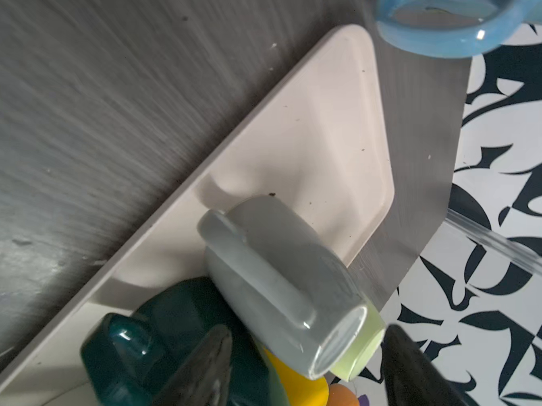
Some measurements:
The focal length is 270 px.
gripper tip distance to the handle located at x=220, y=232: 8.0 cm
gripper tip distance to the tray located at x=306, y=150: 14.8 cm
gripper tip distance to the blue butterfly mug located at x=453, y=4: 18.6 cm
